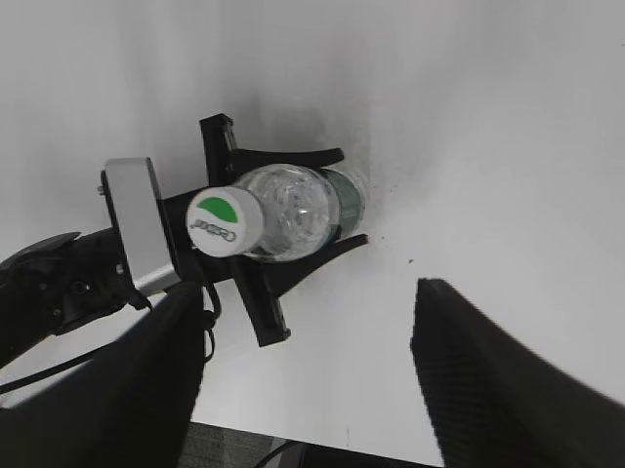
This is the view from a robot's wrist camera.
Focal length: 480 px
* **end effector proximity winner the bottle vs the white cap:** The white cap
